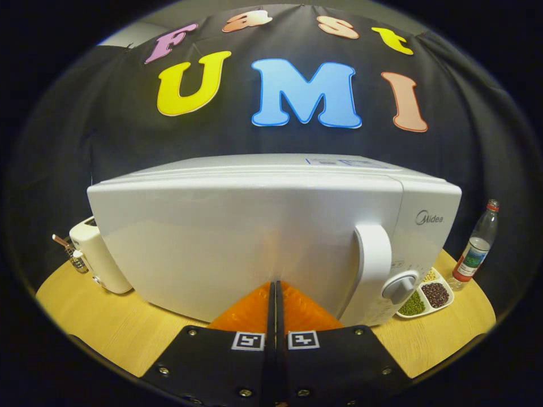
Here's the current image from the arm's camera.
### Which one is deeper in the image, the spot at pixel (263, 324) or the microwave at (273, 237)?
the microwave at (273, 237)

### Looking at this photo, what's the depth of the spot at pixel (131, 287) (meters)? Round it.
~0.26m

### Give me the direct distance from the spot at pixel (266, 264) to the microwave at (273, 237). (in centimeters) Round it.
~3cm

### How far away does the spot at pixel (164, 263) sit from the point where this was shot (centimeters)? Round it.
~15cm

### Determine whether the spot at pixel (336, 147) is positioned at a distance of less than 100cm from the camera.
yes

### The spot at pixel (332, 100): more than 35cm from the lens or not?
yes

